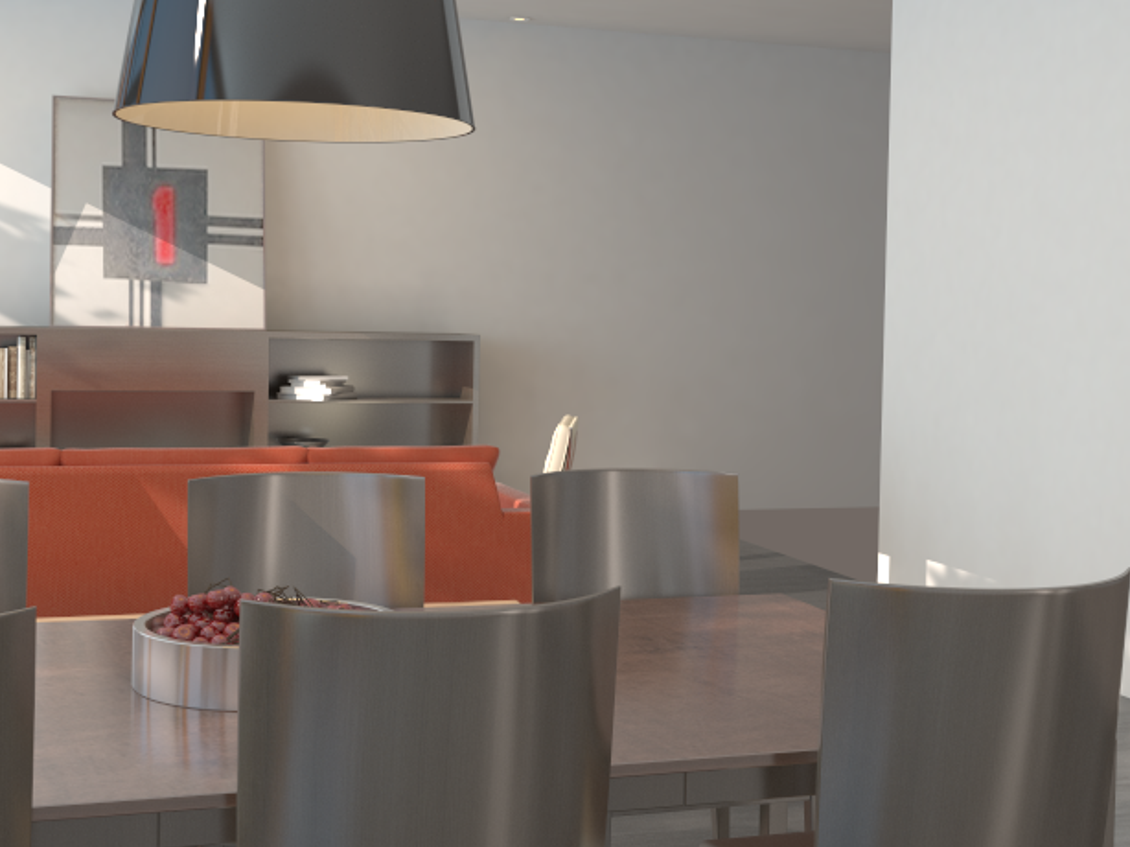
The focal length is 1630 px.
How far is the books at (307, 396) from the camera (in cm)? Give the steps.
Opposite edges: (275, 394), (354, 395)
Actual size ≈ 46.3 cm
Size in the image = √((354 - 275)² + (395 - 394)²) = 79 px
Depth = focal length × actual size / size in the image = 1630 × 46.3 / 79 = 955.3 cm
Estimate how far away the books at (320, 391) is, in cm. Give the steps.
Opposite edges: (279, 392), (352, 392)
Actual size ≈ 43.1 cm
Size in the image = 352 - 279 = 73 px
Depth = focal length × actual size / size in the image = 1630 × 43.1 / 73 = 962.4 cm
